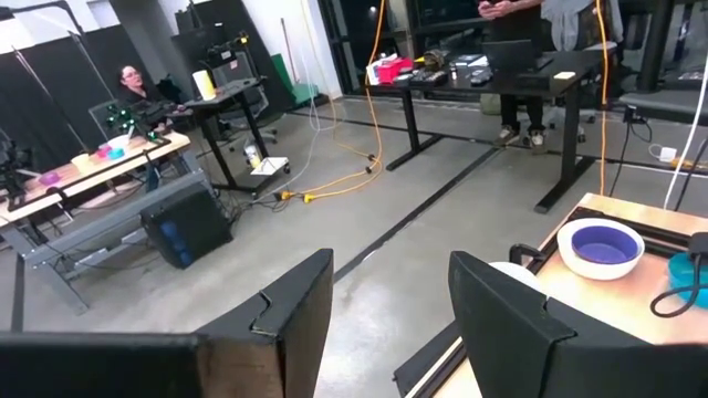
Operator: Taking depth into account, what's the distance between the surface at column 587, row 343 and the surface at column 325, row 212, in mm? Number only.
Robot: 2794
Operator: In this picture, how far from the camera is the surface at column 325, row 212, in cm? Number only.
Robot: 283.6
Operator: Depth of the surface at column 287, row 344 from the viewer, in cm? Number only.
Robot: 6.1
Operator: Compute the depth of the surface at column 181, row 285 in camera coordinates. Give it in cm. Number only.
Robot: 246.0
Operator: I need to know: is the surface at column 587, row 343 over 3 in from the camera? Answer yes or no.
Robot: No
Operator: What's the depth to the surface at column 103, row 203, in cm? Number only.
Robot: 260.6
